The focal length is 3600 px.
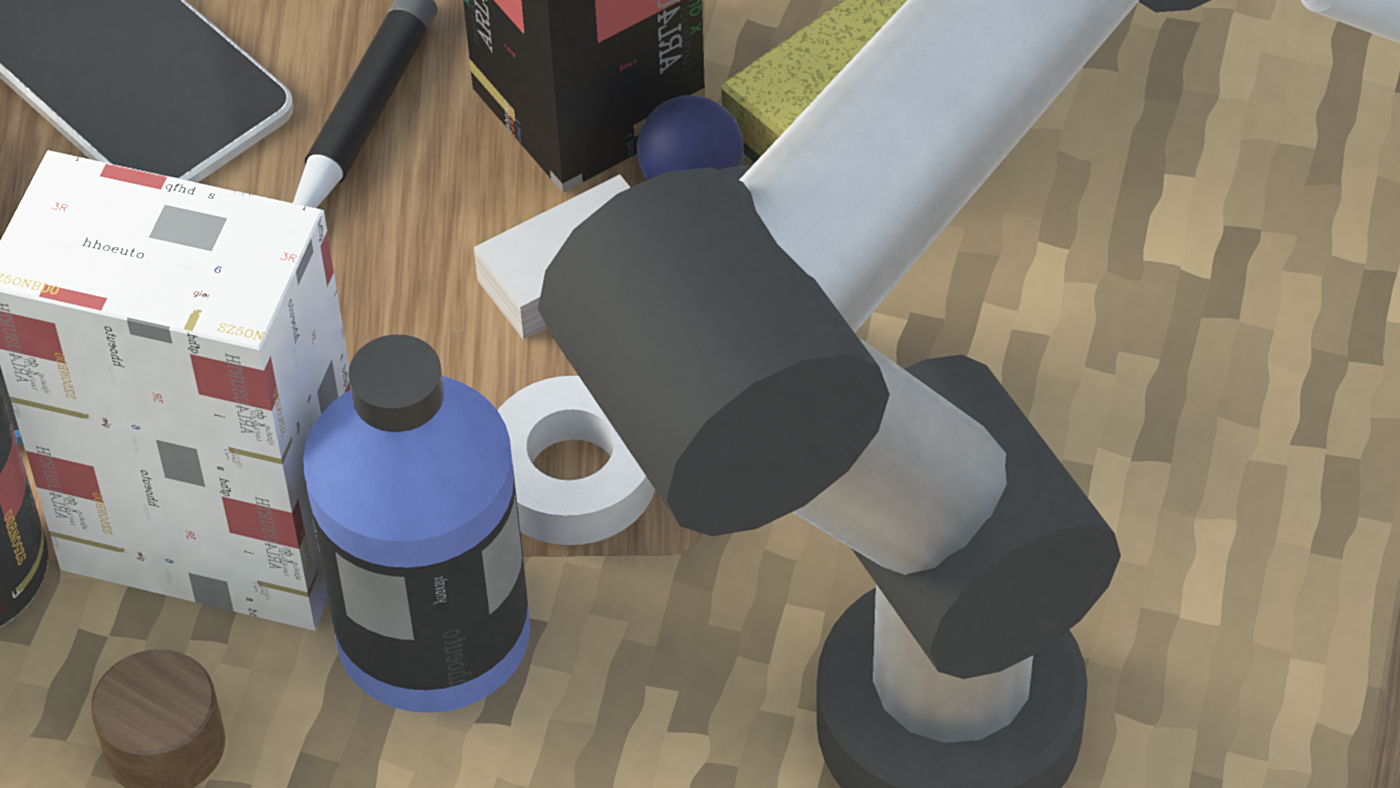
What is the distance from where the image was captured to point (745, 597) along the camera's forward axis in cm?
129.2

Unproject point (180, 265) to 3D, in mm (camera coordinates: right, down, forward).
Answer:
(-169, -42, 1174)

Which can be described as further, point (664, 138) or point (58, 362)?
point (664, 138)

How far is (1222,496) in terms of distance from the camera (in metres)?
1.314

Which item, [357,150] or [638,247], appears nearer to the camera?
[638,247]

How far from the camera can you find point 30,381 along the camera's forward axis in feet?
3.964

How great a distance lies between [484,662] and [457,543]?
77mm

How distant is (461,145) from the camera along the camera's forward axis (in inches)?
55.98

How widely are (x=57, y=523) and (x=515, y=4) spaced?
25.9 cm

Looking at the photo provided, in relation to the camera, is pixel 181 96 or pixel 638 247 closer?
pixel 638 247

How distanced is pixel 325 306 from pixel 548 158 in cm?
20.8

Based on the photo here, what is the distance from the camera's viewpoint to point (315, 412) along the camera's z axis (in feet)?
4.030

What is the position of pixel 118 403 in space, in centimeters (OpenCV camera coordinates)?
(-19.4, 0.3, 120.3)

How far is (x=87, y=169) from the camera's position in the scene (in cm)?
119.9

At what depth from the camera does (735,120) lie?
54.68 inches

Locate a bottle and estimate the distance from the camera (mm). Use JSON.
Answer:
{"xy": [418, 531], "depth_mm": 1179}

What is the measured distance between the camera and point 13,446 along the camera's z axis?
1245 millimetres

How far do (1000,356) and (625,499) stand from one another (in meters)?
0.160
